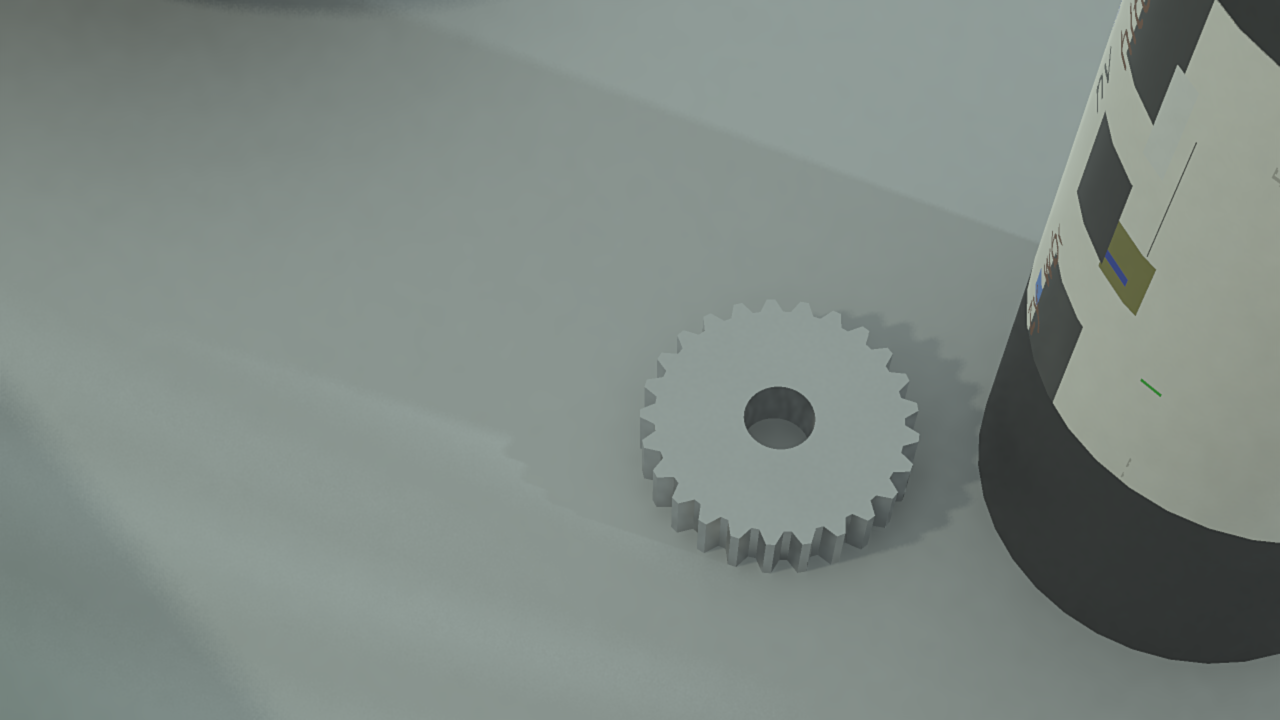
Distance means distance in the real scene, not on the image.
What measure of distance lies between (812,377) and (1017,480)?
3.4cm

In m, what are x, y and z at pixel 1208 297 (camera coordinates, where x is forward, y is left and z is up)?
(0.188, -0.059, 0.006)

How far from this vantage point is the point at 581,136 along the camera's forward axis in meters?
0.30

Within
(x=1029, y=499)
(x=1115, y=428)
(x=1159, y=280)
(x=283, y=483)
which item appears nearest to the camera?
(x=1159, y=280)

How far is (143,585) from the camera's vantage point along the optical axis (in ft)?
0.85

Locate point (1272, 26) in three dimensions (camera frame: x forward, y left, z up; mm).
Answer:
(158, -55, 29)

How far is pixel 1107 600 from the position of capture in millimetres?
247

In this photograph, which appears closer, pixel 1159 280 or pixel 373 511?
pixel 1159 280

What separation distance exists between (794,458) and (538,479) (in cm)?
3.8

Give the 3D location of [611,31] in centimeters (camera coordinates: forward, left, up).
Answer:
(31.1, 0.5, 5.6)

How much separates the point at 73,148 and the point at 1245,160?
0.20m

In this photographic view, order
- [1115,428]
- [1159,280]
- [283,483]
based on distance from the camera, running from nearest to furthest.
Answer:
[1159,280] < [1115,428] < [283,483]

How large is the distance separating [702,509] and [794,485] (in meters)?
0.01

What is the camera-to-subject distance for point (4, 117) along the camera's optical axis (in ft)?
0.99

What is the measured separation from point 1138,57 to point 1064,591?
9.5 cm

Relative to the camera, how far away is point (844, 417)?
26.2 cm

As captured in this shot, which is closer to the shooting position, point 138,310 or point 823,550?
point 823,550

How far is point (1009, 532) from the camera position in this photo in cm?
25.9

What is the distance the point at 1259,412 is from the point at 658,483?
9.0 cm

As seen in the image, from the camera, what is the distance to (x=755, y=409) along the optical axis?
26.9 cm

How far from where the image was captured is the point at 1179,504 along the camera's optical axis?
0.22m

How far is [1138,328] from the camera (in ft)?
0.66
